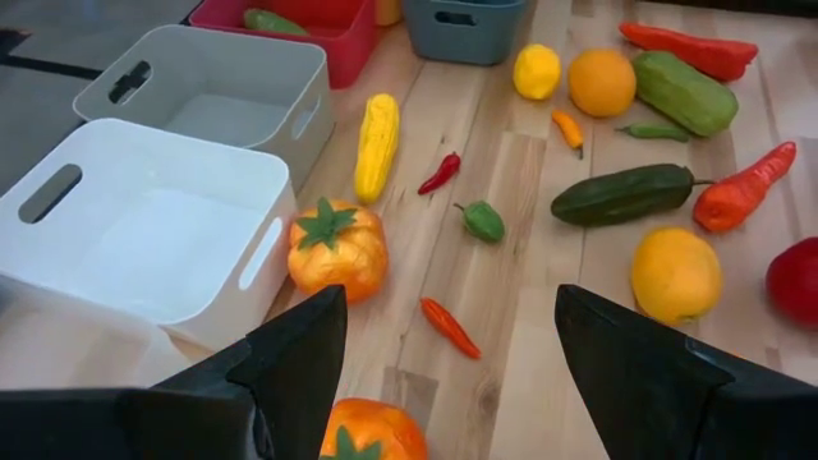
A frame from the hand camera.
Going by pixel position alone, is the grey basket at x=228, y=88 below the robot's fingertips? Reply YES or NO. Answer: NO
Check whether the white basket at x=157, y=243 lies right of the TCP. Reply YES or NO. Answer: NO
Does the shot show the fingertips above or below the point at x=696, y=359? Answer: above
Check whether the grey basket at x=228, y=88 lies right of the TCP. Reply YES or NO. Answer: NO
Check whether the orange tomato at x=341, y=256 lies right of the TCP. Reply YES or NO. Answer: NO
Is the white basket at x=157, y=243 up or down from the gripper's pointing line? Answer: down
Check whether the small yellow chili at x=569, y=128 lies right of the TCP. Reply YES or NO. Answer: YES
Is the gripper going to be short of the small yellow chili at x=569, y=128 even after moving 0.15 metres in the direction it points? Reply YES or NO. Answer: YES
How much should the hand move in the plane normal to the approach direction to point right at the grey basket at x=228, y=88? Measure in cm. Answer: 21.8 centimetres left and 5.1 centimetres up
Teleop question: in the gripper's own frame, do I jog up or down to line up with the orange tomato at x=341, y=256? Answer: down
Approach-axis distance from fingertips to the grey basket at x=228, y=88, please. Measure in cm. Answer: approx. 39.0 centimetres
